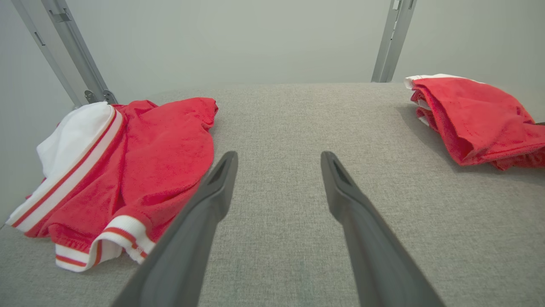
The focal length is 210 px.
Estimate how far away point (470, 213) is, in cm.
17.9
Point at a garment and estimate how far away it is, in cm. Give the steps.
Position in the image: (125, 154)
Edge pixels: (55, 250), (164, 105)
Apparent span = sqrt((164 - 55)**2 + (250 - 105)**2) = 181 px
Physical span ~ 19.0 cm
Depth = focal length * physical span / apparent span = 210 * 19.0 / 181 = 22.0 cm
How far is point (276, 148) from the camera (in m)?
0.253
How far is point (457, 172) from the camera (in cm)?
21.3
